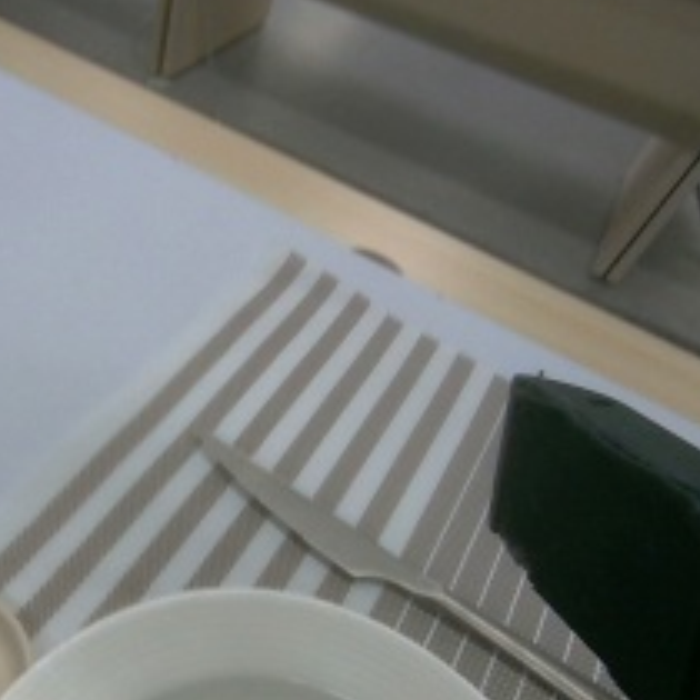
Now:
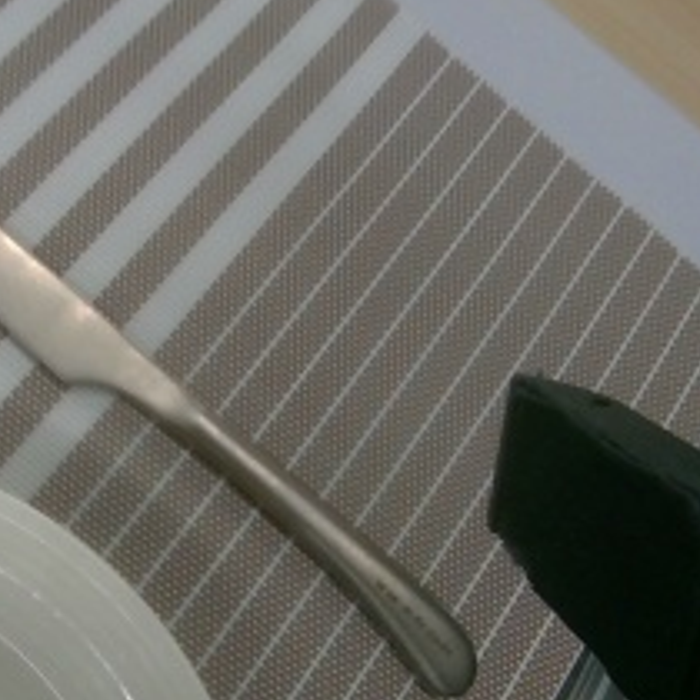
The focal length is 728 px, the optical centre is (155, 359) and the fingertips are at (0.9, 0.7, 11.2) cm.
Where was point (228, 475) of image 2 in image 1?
[468, 633]
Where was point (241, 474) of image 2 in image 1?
[474, 631]
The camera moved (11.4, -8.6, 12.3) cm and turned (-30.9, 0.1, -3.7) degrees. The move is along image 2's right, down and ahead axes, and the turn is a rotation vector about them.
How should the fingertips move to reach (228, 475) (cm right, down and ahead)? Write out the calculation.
Match in image 1: (468, 633)
Lens distortion: small
With the camera's turn undone = (468, 633) rotated by (30.9, -0.1, 3.7) degrees = (444, 246)
Shift in y = 246 - 475 = -229 px
Pixels from centre = 246 - 359 = -113 px
Depth = (focal length · move down - pixels from centre · move ahead) / shift = (728 · (-8.6) - (-113) · 12.3) / (-229) = (-6260.8 - (-1389.9)) / (-229) = -4870.9 / (-229) = 21.3 cm
Right of the camera = (x - centre x) · depth / focal length = (228 - 155) · 21.3 / 728 = 2.1 cm
Down from the camera = (y - centre y) · depth / focal length = (475 - 359) · 21.3 / 728 = 3.4 cm
Offset = (right, down, depth) - fingertips = (2.1, 3.4, 21.3) - (0.9, 0.7, 11.2) = (1.2, 2.7, 10.1) cm
Would closing now pinch that exact spot? no
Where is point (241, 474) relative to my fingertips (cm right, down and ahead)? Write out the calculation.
Match in image 1: (474, 631)
Lens distortion: small
With the camera's turn undone = (474, 631) rotated by (30.9, -0.1, 3.7) degrees = (451, 244)
Shift in y = 244 - 474 = -230 px
Pixels from centre = 244 - 359 = -115 px
Depth = (focal length · move down - pixels from centre · move ahead) / shift = (728 · (-8.6) - (-115) · 12.3) / (-230) = (-6260.8 - (-1414.5)) / (-230) = -4846.3 / (-230) = 21.1 cm
Right of the camera = (x - centre x) · depth / focal length = (241 - 155) · 21.1 / 728 = 2.5 cm
Down from the camera = (y - centre y) · depth / focal length = (474 - 359) · 21.1 / 728 = 3.3 cm
Offset = (right, down, depth) - fingertips = (2.5, 3.3, 21.1) - (0.9, 0.7, 11.2) = (1.6, 2.6, 9.9) cm
Would closing now pinch that exact spot? no
